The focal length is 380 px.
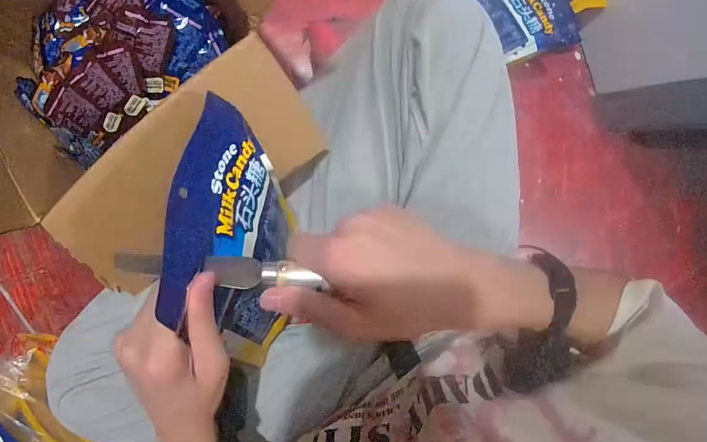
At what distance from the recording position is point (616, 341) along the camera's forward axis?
24.8 cm

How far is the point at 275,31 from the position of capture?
0.547m

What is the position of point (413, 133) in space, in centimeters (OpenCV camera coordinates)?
(6.0, -8.6, 36.2)

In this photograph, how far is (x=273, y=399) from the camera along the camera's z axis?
411 millimetres

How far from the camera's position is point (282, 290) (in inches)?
9.78

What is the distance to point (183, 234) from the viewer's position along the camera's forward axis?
0.231 m

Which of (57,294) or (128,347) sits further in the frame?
(57,294)

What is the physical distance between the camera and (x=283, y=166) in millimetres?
383

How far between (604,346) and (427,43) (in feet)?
0.985

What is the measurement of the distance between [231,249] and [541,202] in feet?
1.871

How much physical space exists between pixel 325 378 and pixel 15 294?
597mm

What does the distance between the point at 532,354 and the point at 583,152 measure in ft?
1.800

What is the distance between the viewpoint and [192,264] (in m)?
0.233

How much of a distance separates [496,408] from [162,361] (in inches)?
9.71

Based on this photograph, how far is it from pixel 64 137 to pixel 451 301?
0.510 m

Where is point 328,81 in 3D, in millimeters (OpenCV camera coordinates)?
(-25, -162, 419)

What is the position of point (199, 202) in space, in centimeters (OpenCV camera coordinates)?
(-10.8, -1.5, 25.4)

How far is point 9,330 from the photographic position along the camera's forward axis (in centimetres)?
48.1

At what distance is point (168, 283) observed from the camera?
203 mm
